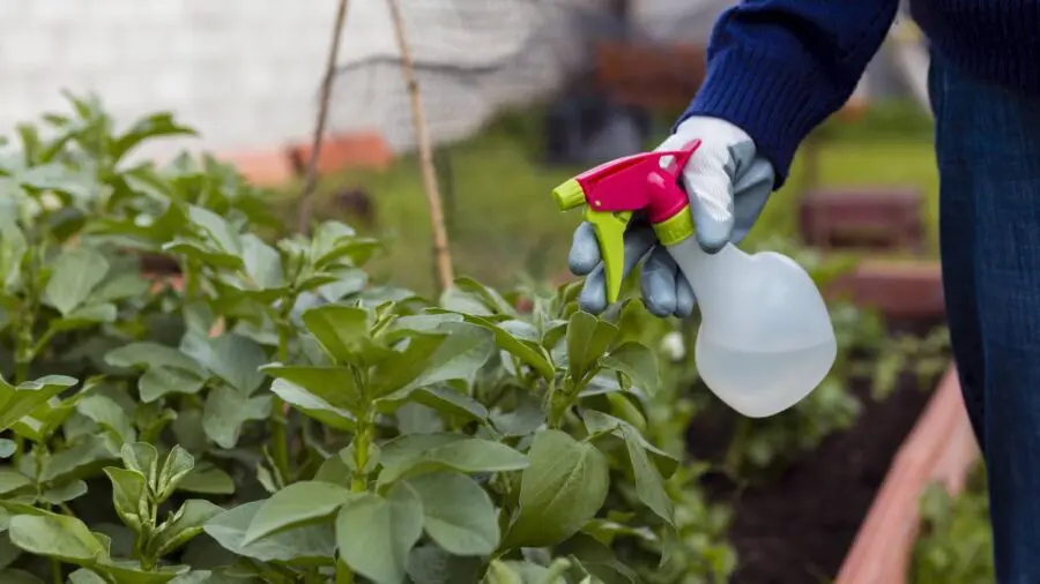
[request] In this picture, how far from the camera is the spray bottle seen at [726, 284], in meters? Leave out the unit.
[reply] 1.226
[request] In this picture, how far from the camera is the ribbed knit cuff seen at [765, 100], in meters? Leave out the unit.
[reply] 1.295
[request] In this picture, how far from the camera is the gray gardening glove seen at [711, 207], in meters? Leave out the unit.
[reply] 1.193
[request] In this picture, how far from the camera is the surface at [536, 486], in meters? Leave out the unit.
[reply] 1.045
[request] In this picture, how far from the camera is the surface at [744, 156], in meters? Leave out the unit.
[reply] 1.280
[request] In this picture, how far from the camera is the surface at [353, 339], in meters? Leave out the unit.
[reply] 0.986
